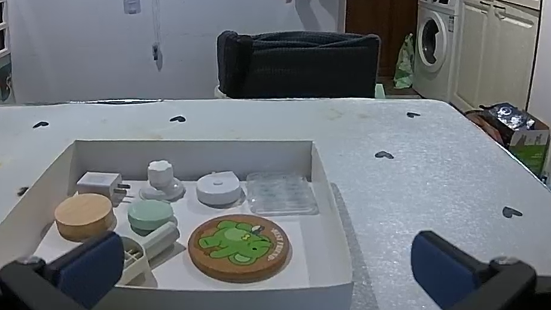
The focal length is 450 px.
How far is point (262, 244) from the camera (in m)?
0.42
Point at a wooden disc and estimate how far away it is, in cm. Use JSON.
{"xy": [233, 248], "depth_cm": 41.1}
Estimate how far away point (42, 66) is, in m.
1.39
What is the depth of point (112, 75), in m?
1.42
